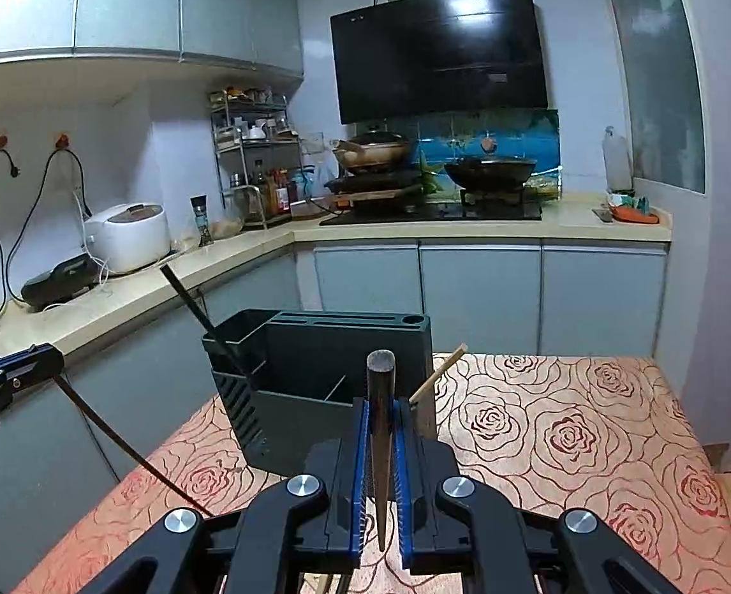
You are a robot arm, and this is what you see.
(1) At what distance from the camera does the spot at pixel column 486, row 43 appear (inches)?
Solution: 47.9 in
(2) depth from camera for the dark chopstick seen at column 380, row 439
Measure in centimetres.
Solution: 11.4 cm
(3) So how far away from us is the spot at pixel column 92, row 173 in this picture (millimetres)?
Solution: 1179 mm
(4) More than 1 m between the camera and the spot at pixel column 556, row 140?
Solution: yes
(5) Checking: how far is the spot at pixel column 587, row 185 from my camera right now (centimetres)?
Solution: 136.1 cm
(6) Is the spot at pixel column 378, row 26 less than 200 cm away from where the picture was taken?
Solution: yes
